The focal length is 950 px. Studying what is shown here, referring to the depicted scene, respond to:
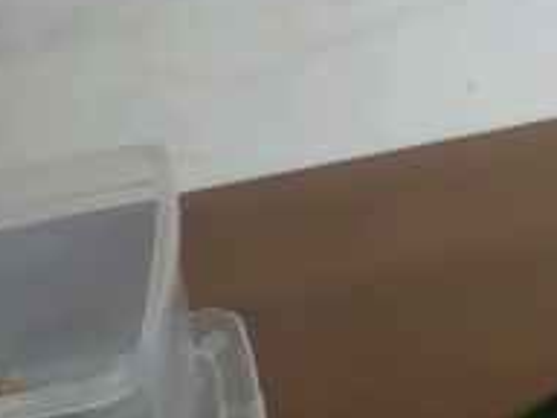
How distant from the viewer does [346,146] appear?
0.64 m

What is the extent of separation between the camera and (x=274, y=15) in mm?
599

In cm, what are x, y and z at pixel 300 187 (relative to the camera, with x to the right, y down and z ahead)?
(1.4, -1.3, 61.8)

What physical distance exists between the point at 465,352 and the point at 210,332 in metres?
0.12

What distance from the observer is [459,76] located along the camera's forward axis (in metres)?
0.62

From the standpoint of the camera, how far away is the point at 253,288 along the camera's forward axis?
51.1 centimetres

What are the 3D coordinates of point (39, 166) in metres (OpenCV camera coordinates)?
(-0.158, -0.027, 0.627)

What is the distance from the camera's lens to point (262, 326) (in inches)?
18.61

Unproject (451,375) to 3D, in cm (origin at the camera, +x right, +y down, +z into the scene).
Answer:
(7.6, 7.4, 41.1)

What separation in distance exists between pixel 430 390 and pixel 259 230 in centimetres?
19.7

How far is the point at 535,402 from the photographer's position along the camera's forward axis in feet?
1.26

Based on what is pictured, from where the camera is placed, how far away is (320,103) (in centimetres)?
62.5

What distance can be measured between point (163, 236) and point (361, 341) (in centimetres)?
14.2

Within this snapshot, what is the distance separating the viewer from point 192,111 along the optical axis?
0.62 m

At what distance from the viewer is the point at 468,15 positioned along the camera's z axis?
607 mm

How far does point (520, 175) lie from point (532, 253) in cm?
9.4
